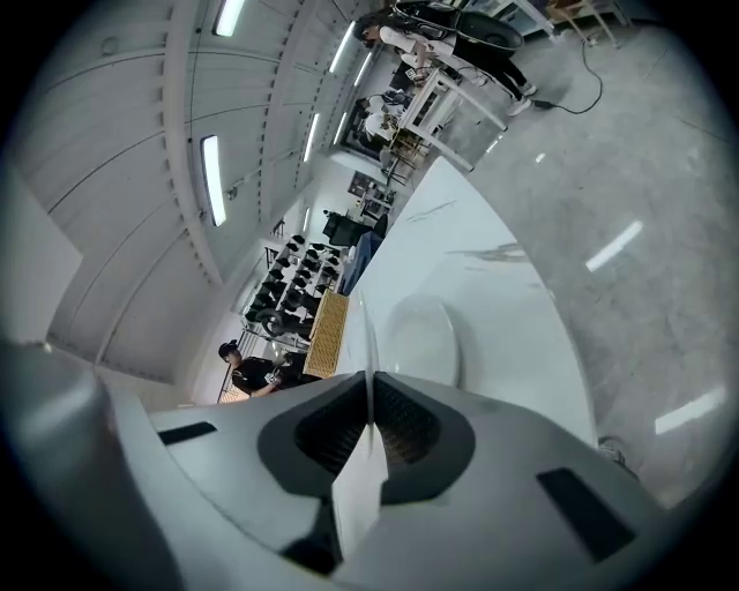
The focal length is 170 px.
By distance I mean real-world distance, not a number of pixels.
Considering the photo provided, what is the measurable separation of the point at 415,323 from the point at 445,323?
0.168 ft

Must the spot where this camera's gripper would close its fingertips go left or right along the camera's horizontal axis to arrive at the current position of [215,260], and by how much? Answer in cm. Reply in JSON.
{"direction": "left", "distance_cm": 260.0}

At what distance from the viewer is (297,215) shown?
13.929ft

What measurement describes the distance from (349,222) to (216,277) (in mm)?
2616

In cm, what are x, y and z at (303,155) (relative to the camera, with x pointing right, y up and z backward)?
(-182.4, 350.3, -372.9)

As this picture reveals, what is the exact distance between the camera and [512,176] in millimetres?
916

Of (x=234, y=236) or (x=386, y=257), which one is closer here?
(x=386, y=257)

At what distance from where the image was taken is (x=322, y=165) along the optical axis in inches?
166.74

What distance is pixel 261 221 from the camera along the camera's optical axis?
3649 mm

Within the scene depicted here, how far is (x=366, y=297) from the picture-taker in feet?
1.478

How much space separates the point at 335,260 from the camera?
3557 millimetres

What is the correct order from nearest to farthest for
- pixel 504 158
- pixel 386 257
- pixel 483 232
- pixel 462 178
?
pixel 483 232, pixel 462 178, pixel 386 257, pixel 504 158

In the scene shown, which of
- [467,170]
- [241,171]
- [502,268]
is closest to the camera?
[502,268]

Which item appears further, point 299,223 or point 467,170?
point 299,223

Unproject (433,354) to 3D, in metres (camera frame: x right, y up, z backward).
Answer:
(0.057, -0.062, -0.154)

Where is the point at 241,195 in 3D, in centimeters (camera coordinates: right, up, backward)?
(-238.9, 170.7, -252.0)

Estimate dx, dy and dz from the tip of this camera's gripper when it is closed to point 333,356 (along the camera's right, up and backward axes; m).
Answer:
(-0.122, -0.165, -0.432)

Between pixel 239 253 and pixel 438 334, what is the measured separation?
4.127m

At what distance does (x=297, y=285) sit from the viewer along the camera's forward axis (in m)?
2.976

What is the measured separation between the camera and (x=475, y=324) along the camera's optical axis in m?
0.125

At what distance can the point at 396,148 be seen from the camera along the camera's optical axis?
3087mm

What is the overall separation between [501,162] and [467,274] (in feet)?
5.388

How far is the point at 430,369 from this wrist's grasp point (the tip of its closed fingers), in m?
0.078

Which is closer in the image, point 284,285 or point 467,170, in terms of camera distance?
point 467,170

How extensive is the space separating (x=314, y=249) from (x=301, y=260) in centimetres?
42.7

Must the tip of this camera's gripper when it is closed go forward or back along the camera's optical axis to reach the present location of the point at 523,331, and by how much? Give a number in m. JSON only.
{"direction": "back", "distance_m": 0.020}

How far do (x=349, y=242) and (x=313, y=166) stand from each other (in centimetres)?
350.9
